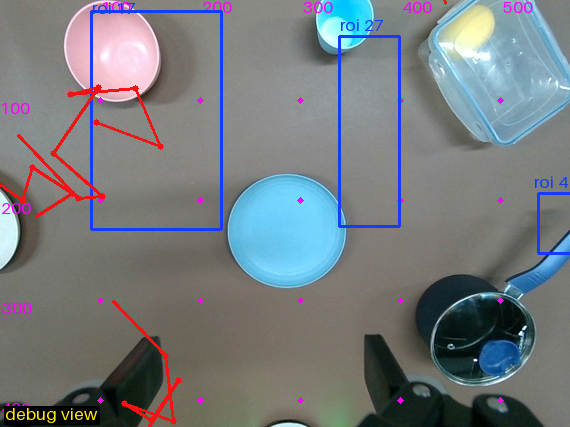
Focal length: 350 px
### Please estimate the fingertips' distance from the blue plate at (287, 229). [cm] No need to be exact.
Roughly 44 cm.

